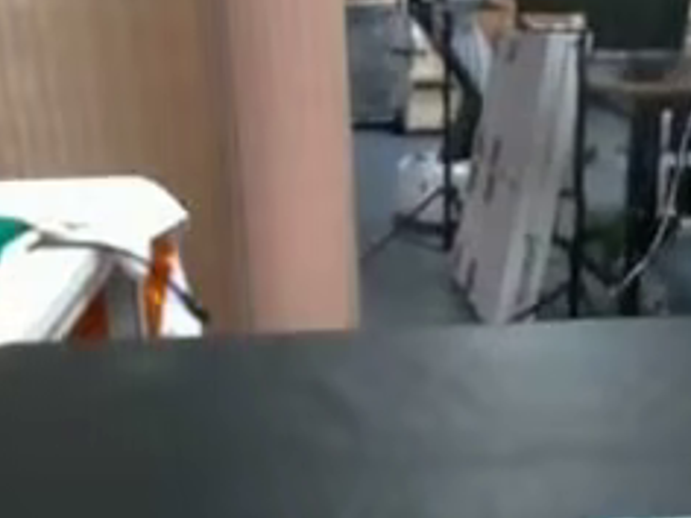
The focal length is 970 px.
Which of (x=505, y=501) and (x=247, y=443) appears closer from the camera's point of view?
(x=505, y=501)

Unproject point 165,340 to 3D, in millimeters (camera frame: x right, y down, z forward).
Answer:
(-123, 58, 681)

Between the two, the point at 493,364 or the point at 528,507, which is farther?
the point at 493,364

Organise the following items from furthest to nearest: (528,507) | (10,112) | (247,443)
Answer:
(10,112) → (247,443) → (528,507)

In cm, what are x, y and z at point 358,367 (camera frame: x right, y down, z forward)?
(1.0, 7.0, 62.1)

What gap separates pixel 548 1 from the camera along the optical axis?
2270 millimetres

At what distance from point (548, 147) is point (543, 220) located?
0.205m

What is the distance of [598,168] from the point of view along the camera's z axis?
255.7cm

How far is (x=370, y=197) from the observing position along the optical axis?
4.558 metres

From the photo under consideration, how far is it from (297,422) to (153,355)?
0.145 meters

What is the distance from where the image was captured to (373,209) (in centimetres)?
438.4

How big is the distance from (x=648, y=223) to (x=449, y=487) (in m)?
2.065

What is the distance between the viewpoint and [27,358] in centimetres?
66.5

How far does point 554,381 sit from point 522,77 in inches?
88.11

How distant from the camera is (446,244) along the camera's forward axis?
3.689 m

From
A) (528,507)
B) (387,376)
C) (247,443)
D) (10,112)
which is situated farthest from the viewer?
(10,112)

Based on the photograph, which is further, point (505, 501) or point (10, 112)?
point (10, 112)

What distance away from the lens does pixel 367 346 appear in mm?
650

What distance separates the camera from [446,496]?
0.467m

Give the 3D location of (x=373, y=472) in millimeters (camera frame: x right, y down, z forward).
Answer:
(15, 111, 493)

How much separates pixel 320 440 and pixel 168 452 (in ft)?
0.270

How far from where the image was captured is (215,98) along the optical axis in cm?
198.4

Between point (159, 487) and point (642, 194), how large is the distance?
81.03 inches
